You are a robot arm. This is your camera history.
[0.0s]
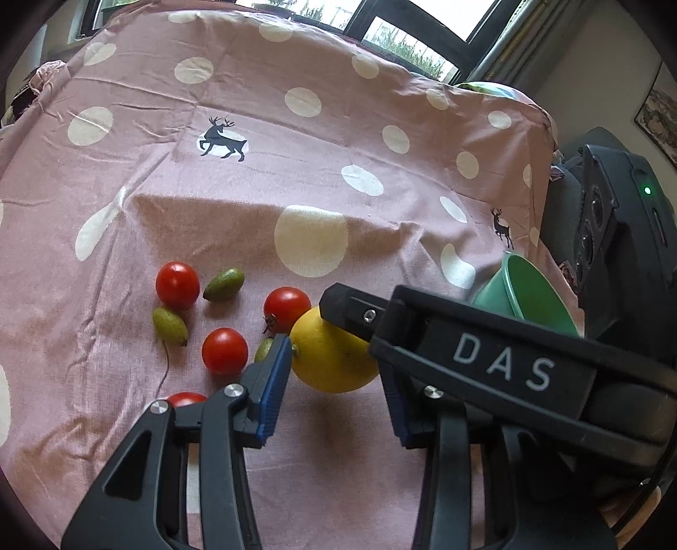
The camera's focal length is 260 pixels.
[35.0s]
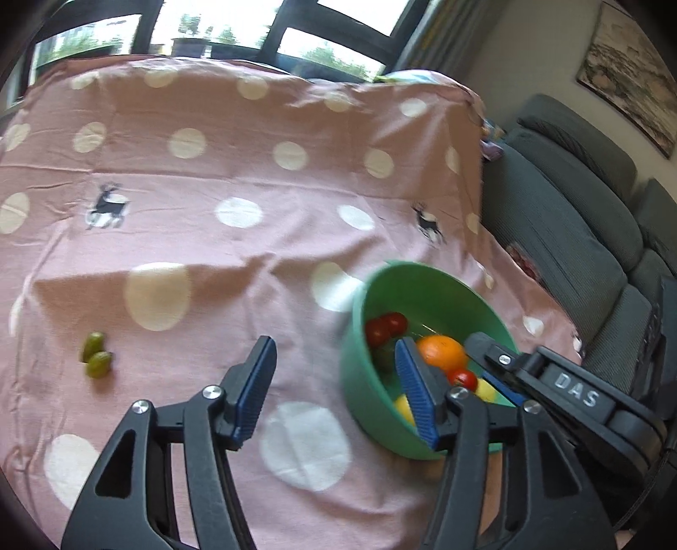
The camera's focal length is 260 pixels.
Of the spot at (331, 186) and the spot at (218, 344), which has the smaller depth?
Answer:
the spot at (218, 344)
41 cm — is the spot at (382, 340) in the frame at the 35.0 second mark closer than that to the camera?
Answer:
yes
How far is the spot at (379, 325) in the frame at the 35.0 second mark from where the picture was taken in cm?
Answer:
about 25 cm
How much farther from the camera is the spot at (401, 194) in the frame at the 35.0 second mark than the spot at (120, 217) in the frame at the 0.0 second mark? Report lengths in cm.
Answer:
40 cm
